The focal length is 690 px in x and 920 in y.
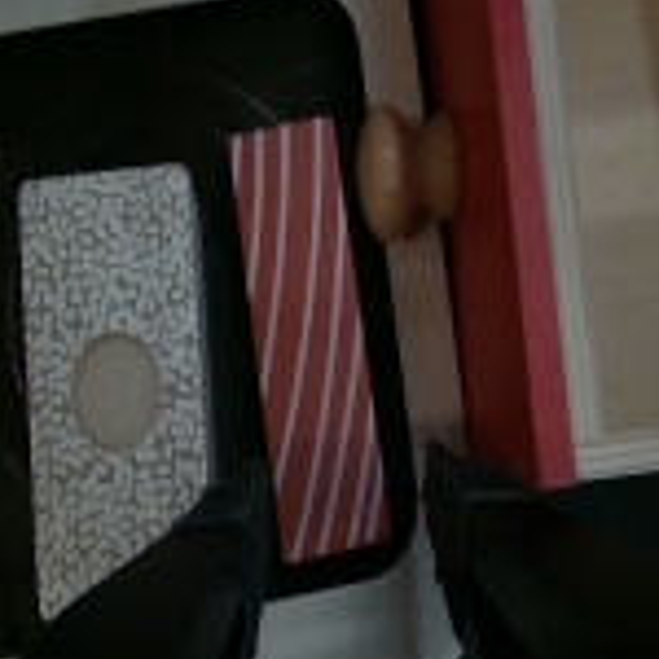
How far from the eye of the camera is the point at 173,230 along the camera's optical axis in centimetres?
16.1

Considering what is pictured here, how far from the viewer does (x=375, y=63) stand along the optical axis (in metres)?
0.184

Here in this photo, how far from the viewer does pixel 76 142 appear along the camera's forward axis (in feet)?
0.604

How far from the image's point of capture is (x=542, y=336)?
116 mm

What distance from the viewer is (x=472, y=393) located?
16.2cm

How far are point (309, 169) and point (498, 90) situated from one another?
58 millimetres

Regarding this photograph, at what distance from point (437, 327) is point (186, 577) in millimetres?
96

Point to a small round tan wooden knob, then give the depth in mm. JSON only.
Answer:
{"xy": [406, 164], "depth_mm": 162}

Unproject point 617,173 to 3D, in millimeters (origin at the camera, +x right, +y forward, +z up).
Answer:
(84, 205, 34)

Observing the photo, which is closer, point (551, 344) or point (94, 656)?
point (94, 656)

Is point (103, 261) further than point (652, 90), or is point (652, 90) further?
point (652, 90)

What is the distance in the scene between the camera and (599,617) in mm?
81

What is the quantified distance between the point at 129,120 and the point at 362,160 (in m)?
0.065

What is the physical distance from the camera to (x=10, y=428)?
6.68 inches

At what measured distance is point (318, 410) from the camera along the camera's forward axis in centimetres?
16.1

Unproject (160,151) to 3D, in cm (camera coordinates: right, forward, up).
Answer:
(-4.5, 18.5, 3.5)

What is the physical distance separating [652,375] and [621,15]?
3.23 inches

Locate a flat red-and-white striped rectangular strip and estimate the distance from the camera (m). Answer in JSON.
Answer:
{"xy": [309, 340], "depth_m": 0.163}

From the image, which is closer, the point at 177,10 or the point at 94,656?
the point at 94,656
